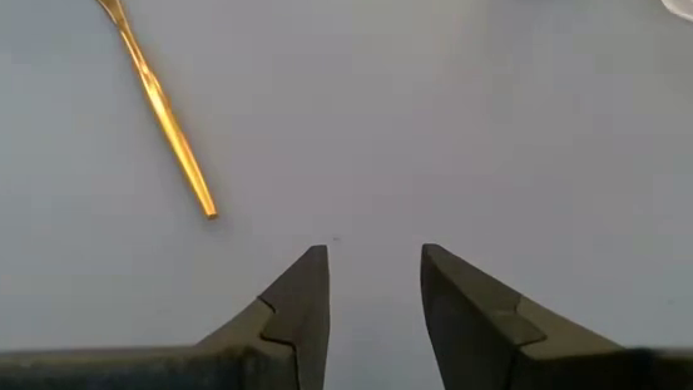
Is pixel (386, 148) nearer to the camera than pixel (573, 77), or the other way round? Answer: Pixel (386, 148)
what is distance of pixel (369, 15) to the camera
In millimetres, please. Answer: 267 mm
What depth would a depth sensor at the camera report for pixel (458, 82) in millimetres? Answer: 237 mm
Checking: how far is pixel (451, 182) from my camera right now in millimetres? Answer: 190 mm
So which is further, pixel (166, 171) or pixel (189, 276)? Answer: Pixel (166, 171)
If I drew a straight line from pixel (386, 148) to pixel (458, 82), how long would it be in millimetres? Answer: 73 mm
